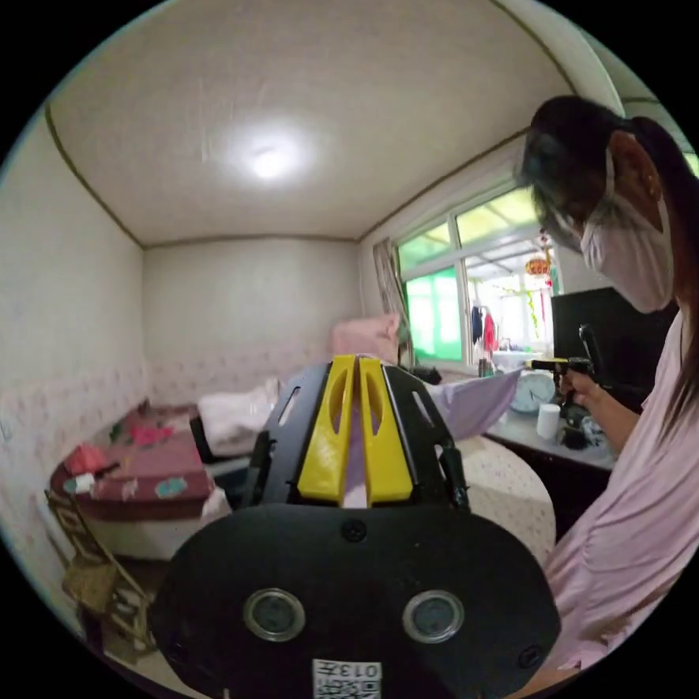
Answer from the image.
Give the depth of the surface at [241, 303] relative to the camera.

303.1 cm.

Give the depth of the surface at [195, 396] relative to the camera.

274.7 cm.

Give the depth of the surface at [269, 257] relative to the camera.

314.2 cm.

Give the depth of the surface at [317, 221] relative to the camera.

285.5 cm.

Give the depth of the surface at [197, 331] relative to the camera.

279.7 cm.

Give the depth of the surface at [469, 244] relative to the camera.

208.3 cm.

